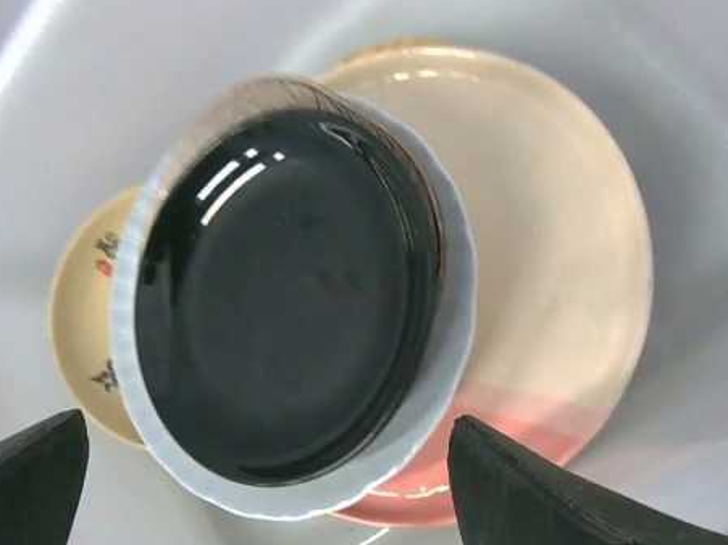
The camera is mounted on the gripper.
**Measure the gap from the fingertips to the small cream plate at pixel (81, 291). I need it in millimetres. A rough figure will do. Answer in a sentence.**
The gap between the jaw tips and the small cream plate at pixel (81, 291) is about 247 mm.

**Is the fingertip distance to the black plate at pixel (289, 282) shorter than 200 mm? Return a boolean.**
True

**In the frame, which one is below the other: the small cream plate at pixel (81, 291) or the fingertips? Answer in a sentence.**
In the frame, the fingertips are below the small cream plate at pixel (81, 291).

